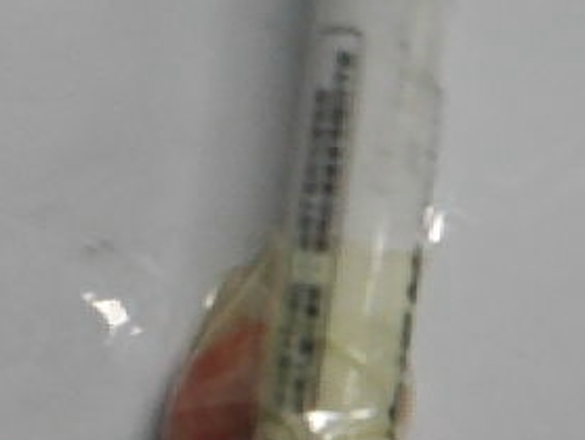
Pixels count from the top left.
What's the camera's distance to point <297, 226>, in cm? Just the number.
9.8
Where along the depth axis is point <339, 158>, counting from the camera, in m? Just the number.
0.096
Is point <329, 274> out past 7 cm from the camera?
Yes
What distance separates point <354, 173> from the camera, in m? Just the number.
0.096
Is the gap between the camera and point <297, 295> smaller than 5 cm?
No
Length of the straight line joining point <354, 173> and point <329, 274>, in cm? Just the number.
1.0
